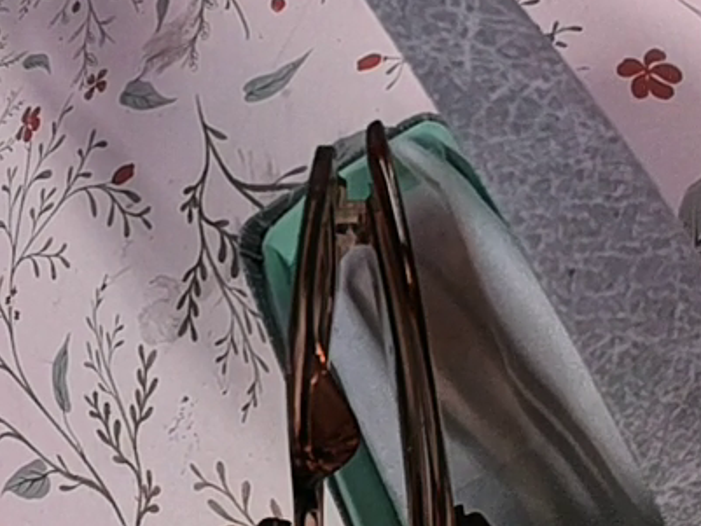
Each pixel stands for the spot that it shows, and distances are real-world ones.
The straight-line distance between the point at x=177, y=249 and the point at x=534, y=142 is 5.8 in.
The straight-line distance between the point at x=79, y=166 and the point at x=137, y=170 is 1.4 in.
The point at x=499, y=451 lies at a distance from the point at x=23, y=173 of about 8.9 in.
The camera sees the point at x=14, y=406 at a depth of 8.2 in.
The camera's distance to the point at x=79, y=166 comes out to 8.7 in.
